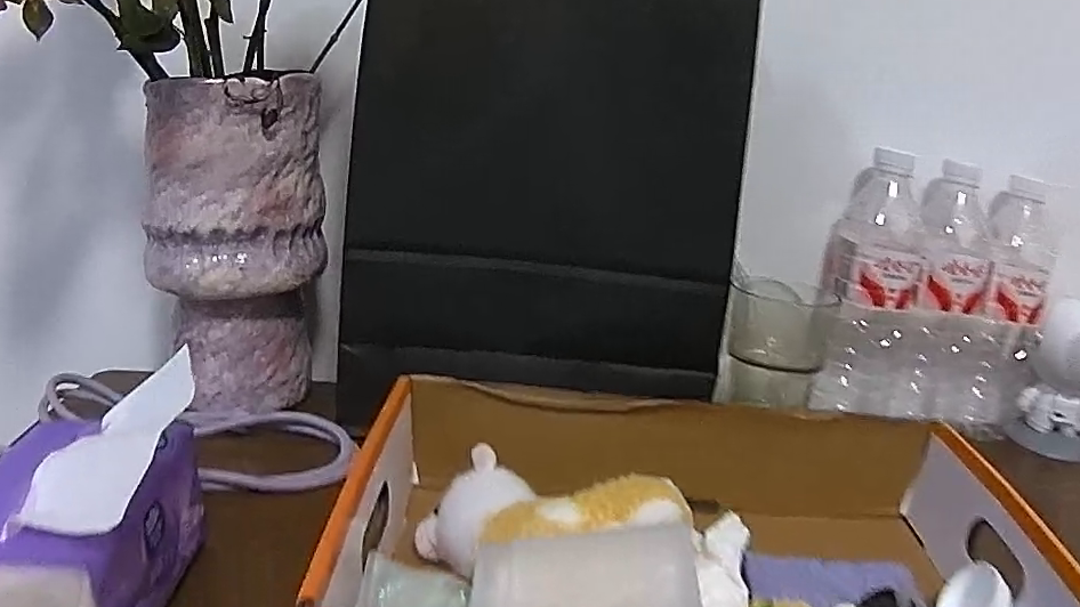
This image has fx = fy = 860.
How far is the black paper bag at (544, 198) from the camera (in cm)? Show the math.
True span ≈ 24.7 cm
Edges: (348, 183), (736, 214)
Span in the image = √((736 - 348)² + (214 - 183)²) = 389 px
Depth = focal length × true span / span in the image = 860 × 24.7 / 389 = 54.6 cm
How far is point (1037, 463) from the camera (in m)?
0.638
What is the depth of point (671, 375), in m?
0.567
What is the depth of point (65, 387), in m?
0.538
